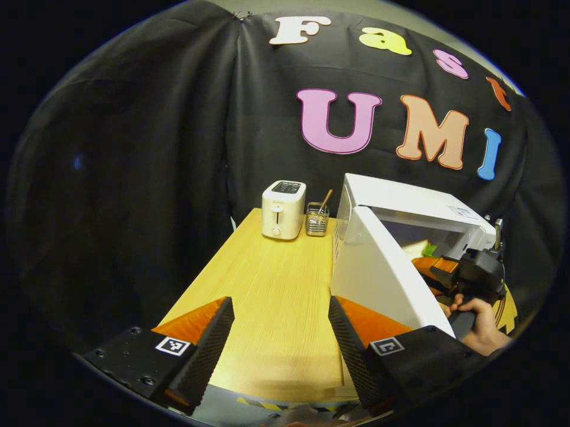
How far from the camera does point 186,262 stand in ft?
2.15

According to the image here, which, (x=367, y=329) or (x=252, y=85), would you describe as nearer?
(x=367, y=329)

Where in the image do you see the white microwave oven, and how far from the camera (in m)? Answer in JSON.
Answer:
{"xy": [408, 207], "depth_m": 0.323}

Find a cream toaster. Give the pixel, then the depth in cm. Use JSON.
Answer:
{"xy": [283, 209], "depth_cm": 57.1}

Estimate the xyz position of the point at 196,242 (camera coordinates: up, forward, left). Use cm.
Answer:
(-13.1, 70.3, 36.0)

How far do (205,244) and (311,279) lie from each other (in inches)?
20.21

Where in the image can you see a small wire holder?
(317, 219)

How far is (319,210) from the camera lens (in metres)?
0.68

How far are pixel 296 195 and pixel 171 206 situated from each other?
41.6 centimetres

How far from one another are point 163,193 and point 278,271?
0.44m

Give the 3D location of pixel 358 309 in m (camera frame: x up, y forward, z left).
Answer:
(-0.079, 0.114, -0.054)

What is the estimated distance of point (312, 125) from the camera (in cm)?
67.6

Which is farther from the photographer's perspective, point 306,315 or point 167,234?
point 167,234

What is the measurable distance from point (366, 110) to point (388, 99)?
0.377ft

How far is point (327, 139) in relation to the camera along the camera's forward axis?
68.6 cm

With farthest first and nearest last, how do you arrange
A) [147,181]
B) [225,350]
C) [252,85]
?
[252,85], [147,181], [225,350]

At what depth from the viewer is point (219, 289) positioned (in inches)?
15.53

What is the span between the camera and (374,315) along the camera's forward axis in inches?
4.05

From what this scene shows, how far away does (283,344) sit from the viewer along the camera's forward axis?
27.5 centimetres

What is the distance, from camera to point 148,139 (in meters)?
0.40
